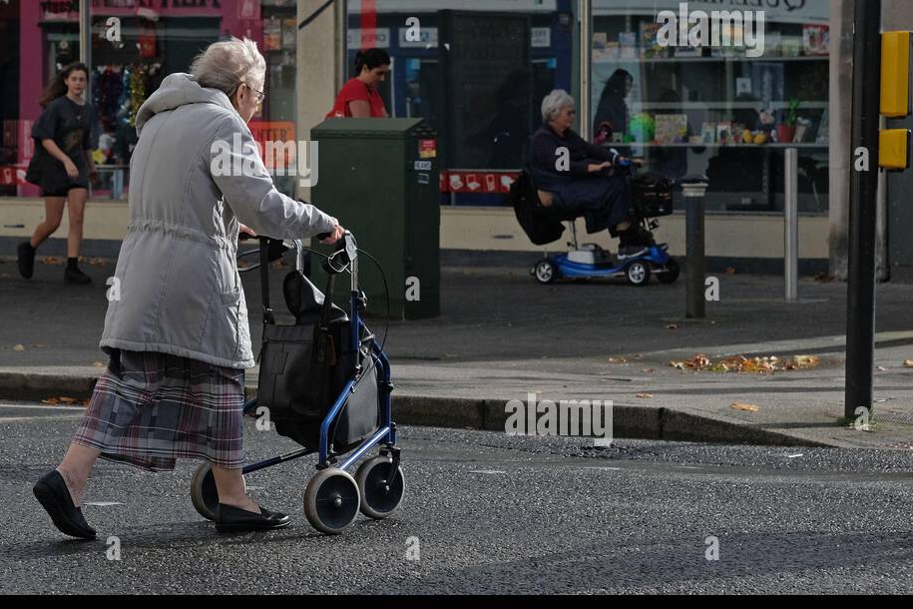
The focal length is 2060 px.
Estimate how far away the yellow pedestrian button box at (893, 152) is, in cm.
975.0
